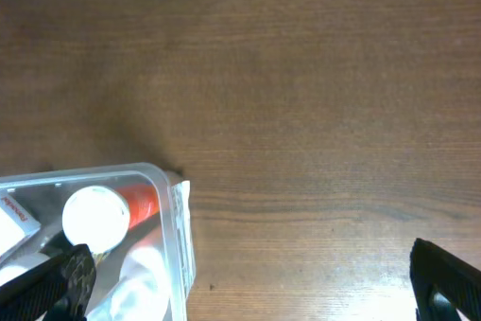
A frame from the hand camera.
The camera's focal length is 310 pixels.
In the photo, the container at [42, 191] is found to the left of the gripper.
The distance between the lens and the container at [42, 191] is 12.1 inches.
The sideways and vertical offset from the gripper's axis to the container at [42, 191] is 7.9 inches to the left and 3.8 inches down.
